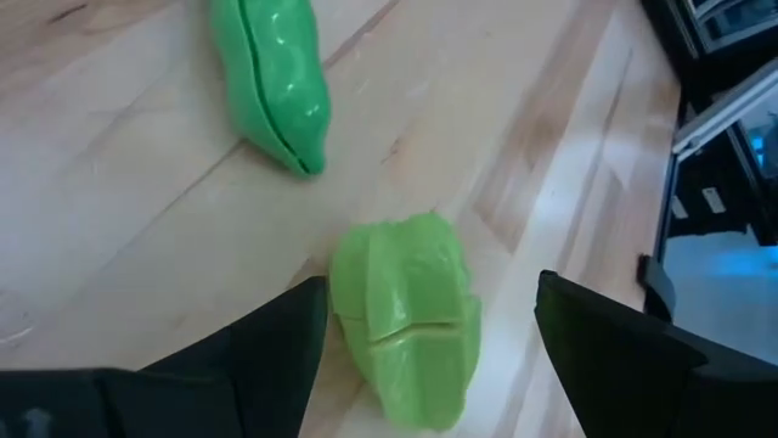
If the gripper were to line up with the green pea pod at 274,73, would it shift left or right?
A. left
B. right
-> A. left
Distance between end-effector fingertips and the light green toy pepper at 406,324?
-> 1.5 cm
What distance along the pointing axis separates the jaws from the green pea pod at 274,73?
A. 7.7 cm
B. 4.7 cm
C. 2.8 cm
-> C. 2.8 cm
